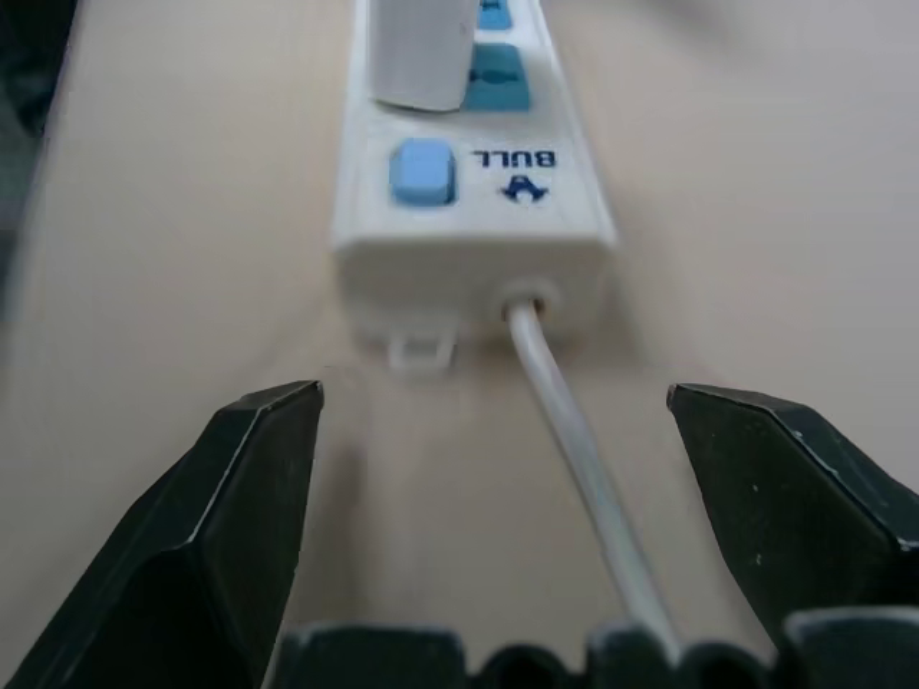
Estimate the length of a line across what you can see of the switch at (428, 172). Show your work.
Actual size ≈ 1.3 cm
Edges: (389, 172), (454, 172)
Size in pixels = 454 - 389 = 65 px
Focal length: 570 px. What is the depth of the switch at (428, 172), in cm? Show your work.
Distance from the camera = focal length * actual size / size in pixels = 570 * 1.3 / 65 = 11.4 cm
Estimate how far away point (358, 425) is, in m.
0.124
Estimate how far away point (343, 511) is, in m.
0.113
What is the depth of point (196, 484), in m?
0.064
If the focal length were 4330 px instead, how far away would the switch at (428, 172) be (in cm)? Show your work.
Distance from the camera = focal length * actual size / size in pixels = 4330 * 1.3 / 65 = 86.6 cm
